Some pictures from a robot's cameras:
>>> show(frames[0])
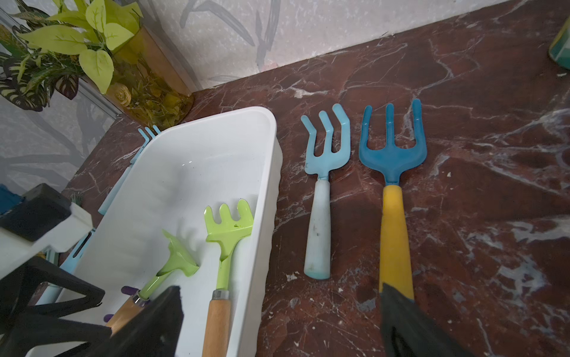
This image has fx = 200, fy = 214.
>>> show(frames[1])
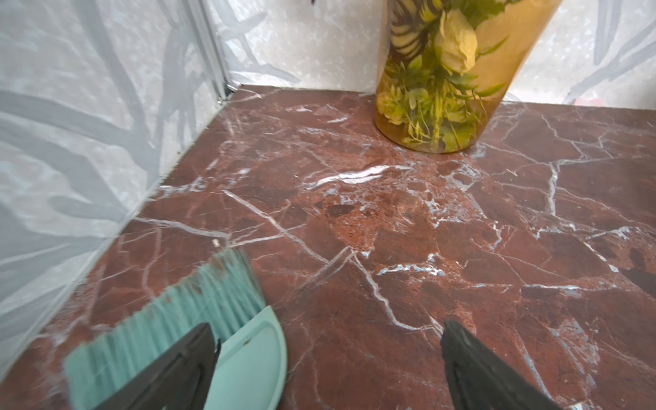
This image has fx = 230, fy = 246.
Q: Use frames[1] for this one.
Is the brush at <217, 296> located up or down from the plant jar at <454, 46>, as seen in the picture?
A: down
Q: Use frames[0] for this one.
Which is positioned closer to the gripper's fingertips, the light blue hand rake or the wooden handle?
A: wooden handle
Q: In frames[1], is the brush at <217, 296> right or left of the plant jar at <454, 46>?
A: left
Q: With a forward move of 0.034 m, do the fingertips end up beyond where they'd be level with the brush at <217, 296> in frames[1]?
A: No.
